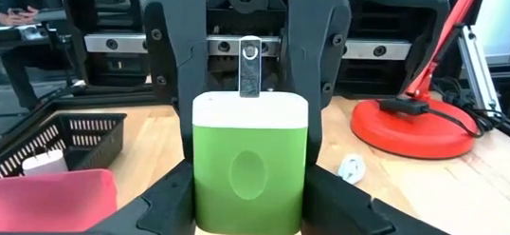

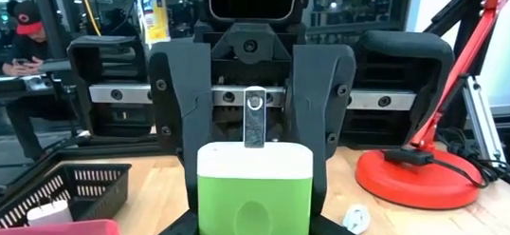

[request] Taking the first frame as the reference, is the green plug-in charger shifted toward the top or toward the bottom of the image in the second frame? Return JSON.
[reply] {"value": "toward the bottom"}
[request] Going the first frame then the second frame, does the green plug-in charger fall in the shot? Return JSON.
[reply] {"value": "yes"}
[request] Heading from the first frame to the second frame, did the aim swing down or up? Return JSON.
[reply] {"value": "up"}
